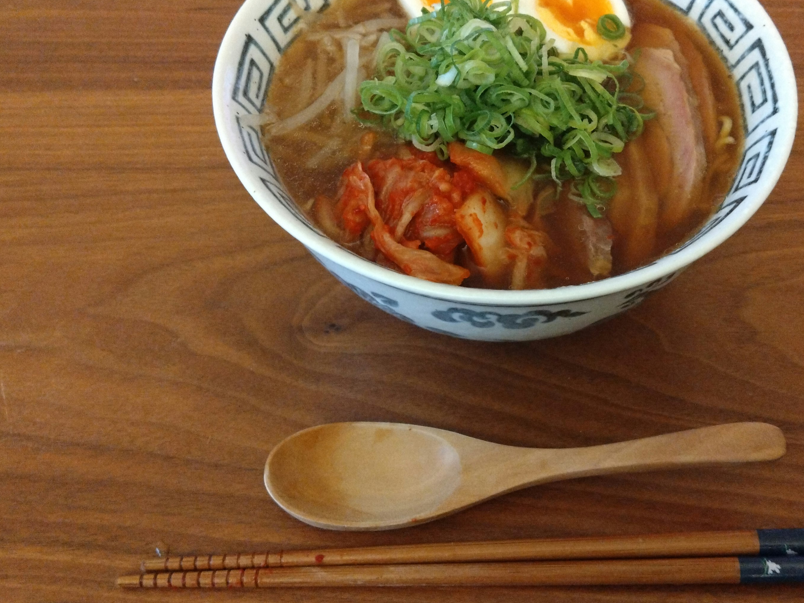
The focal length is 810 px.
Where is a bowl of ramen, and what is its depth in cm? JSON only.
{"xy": [504, 113], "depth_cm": 25.9}
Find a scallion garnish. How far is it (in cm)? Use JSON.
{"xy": [507, 93], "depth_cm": 25.6}
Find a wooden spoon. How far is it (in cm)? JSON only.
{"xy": [464, 468], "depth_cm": 25.1}
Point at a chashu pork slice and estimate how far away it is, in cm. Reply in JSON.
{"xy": [672, 135], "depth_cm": 28.3}
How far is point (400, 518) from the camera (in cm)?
24.4
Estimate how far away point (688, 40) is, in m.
0.304
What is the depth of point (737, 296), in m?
0.296
